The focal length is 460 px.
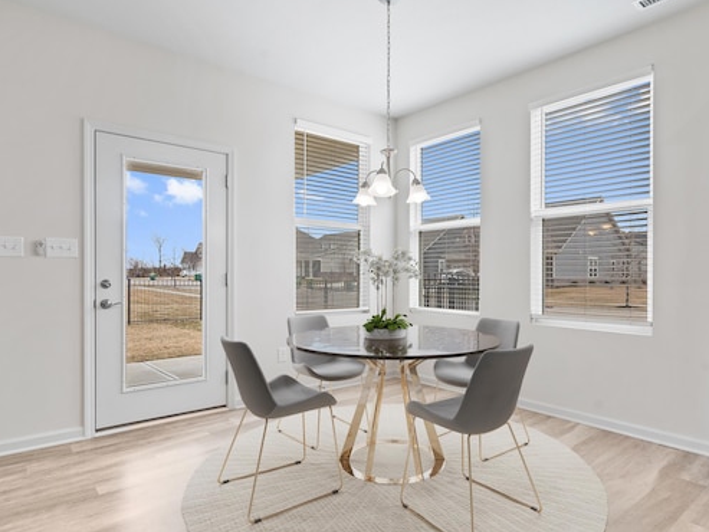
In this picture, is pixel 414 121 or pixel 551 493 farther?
pixel 414 121

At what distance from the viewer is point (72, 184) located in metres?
3.32

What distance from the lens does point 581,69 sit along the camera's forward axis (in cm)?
353

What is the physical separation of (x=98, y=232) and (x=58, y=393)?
3.77 ft

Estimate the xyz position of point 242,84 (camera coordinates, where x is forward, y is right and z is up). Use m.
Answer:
(4.11, -0.98, 1.61)

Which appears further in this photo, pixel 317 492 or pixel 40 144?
pixel 40 144

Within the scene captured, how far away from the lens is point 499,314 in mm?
4113

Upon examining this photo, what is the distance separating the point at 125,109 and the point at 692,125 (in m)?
4.00

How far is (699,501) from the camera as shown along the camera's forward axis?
226cm

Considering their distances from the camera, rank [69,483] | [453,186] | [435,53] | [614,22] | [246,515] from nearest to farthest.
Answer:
[246,515]
[69,483]
[614,22]
[435,53]
[453,186]

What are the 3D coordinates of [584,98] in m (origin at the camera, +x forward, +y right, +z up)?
(3.54, 1.83, 1.33)

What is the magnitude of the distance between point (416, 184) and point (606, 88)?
1825mm

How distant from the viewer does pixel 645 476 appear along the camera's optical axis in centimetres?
254

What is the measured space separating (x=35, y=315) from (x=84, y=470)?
110 centimetres

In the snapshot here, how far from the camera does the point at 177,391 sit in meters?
3.78

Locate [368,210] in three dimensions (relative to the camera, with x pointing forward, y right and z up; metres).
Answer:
(5.06, 0.17, 0.61)

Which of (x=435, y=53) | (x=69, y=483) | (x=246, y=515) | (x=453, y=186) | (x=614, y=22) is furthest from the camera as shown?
(x=453, y=186)

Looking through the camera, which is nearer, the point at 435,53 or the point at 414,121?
the point at 435,53

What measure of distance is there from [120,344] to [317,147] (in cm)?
253

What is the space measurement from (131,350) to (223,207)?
53.0 inches

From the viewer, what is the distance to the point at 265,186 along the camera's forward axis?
13.9 feet

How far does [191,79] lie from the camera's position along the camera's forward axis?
12.6ft

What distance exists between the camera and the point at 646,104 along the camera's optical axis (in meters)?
3.19
